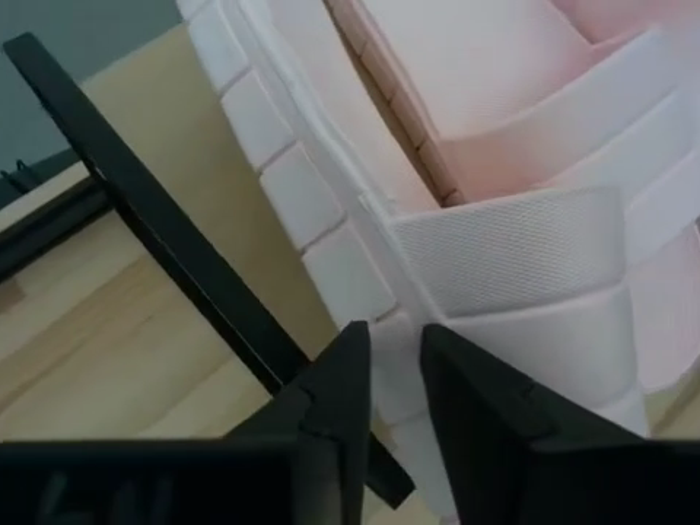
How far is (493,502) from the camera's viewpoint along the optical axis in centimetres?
6.7

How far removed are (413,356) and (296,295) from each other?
22.5cm

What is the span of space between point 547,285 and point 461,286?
0.058 feet

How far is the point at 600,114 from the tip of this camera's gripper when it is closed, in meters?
0.08

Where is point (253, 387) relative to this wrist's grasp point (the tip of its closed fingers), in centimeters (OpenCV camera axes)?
(-7.6, 6.2, 20.3)

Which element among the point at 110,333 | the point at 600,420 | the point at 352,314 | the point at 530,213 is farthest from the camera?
the point at 110,333

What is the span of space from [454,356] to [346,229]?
4.0cm

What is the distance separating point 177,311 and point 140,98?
6.02 inches

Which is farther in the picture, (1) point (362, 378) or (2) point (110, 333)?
(2) point (110, 333)

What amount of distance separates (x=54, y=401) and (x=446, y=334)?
0.29 meters

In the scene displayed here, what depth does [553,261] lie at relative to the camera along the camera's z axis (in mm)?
96

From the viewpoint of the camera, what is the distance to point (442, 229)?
99 mm

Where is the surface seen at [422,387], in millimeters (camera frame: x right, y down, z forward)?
(17, 29, 110)

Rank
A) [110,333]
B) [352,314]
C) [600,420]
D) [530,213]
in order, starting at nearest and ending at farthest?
1. [600,420]
2. [530,213]
3. [352,314]
4. [110,333]

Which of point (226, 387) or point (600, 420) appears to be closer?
point (600, 420)

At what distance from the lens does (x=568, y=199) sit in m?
0.09

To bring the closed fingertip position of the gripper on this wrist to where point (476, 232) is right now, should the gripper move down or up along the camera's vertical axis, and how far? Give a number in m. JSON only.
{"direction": "up", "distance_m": 0.026}

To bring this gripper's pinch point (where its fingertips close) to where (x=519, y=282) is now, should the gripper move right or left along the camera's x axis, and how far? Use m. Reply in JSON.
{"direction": "right", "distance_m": 0.024}

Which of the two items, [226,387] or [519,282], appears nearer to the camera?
[519,282]

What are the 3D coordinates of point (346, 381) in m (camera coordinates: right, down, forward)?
(-0.001, 0.019, 0.075)

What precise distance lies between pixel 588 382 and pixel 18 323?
12.57 inches

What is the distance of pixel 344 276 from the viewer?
114 mm

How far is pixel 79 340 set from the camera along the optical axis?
0.972 feet

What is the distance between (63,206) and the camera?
1.000 feet

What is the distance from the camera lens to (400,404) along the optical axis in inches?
4.49

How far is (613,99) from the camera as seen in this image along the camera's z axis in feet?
0.41

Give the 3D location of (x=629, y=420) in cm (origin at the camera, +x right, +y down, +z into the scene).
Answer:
(6.5, 3.7, 10.8)
